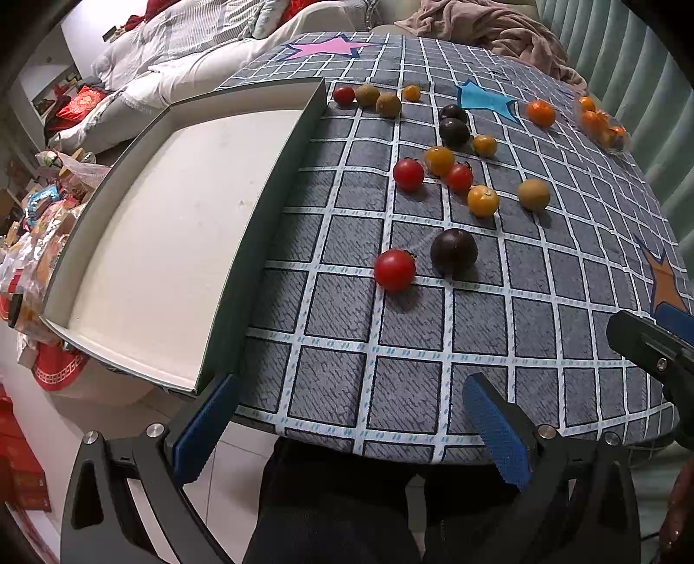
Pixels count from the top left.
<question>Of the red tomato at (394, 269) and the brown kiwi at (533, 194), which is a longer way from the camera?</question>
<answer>brown kiwi</answer>
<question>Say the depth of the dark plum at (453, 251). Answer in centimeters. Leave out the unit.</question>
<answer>13.5</answer>
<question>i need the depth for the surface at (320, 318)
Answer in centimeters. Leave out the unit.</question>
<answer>14.2</answer>
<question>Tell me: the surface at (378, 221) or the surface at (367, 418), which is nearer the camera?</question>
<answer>surface at (367, 418)</answer>
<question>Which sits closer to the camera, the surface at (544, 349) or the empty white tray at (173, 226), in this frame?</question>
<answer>surface at (544, 349)</answer>
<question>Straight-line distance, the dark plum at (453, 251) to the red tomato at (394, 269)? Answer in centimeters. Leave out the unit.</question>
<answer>3.5</answer>
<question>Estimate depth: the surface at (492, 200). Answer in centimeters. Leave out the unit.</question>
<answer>15.0</answer>
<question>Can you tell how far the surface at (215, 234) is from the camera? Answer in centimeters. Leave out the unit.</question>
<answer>16.5</answer>
